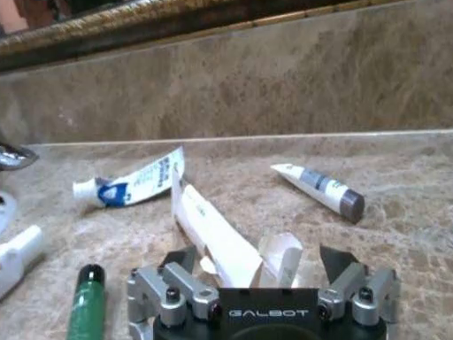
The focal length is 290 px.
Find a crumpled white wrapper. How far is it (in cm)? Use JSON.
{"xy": [223, 241], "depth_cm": 24.5}
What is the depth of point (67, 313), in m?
0.27
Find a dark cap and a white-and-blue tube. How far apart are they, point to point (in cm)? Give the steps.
Dark cap: pixel (352, 205), depth ≈ 27.1 cm
White-and-blue tube: pixel (130, 183), depth ≈ 39.9 cm
Offset across the image ≈ 26.1 cm
Depth offset = 39.9 - 27.1 = 12.8 cm
Straight-line distance = sqrt(offset across the image^2 + depth offset^2) = sqrt(26.1^2 + 12.8^2) = 29.1 cm
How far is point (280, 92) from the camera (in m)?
0.42
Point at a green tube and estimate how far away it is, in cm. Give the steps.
Position in the image: (88, 316)
Edges: (70, 315), (104, 320)
Size in pixels = sqrt((104 - 70)^2 + (320 - 315)^2) = 34 px
Actual size ≈ 2.7 cm
Depth = focal length * actual size / size in pixels = 290 * 2.7 / 34 = 23.0 cm
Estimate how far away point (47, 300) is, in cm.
28.5
